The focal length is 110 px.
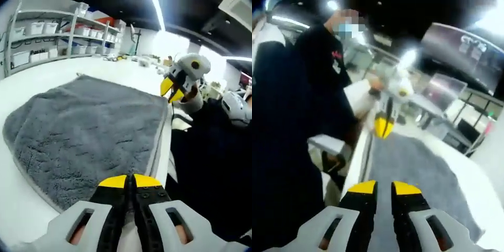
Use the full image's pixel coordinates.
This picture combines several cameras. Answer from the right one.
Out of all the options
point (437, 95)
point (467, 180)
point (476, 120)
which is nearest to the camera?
point (467, 180)

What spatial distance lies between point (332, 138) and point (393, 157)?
0.738 feet

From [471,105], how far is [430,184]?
4588 mm

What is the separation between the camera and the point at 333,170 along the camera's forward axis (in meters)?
0.373

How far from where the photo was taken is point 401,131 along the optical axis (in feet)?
1.425

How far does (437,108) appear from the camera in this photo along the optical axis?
560 millimetres

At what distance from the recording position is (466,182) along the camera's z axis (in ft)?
1.115

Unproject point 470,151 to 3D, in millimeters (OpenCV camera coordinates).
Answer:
(2227, 589, 1940)

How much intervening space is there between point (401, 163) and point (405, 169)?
18 mm

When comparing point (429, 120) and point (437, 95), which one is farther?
point (429, 120)

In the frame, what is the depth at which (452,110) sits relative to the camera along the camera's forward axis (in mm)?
4003

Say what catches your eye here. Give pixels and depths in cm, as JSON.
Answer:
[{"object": "towel", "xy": [416, 168], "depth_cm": 25.5}]

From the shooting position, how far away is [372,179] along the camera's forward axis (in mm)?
183

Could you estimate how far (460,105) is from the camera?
3.638m

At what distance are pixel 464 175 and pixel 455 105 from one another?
4.706 meters

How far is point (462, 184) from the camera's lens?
0.308m

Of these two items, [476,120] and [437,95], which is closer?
[437,95]

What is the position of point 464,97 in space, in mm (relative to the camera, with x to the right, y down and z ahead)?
(3593, -1275, 3518)
